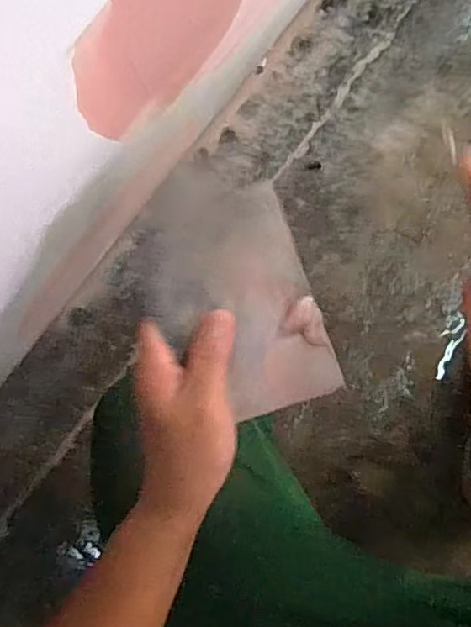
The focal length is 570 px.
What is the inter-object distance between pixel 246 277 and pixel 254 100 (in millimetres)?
635

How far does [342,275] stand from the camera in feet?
2.834

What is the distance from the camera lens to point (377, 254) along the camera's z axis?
0.861 m

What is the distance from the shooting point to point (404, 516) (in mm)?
819

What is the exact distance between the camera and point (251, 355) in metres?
0.364

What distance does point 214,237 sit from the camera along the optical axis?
34.3 centimetres

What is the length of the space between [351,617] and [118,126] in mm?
404

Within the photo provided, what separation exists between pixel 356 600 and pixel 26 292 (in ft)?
1.170

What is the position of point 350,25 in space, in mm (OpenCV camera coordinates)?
(179, -449, 903)

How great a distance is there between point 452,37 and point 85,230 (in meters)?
0.715

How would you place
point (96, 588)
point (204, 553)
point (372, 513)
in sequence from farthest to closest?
point (372, 513), point (204, 553), point (96, 588)

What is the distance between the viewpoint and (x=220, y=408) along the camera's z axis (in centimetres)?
34.3

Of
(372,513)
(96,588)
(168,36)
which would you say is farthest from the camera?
(372,513)

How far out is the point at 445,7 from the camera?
88.8 centimetres

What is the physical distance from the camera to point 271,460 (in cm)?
59.2

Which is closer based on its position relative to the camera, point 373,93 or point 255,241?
point 255,241

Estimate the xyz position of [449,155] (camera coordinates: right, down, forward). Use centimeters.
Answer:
(32.4, -24.0, 87.4)

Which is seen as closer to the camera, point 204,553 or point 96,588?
point 96,588

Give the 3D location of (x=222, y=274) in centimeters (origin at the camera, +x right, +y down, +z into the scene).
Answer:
(-0.8, -2.4, 35.1)

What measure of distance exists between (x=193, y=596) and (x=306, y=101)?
2.362 ft

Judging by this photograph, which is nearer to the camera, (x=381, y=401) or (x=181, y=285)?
(x=181, y=285)

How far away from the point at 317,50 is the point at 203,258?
685 mm

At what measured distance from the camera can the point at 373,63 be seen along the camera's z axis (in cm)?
89.0
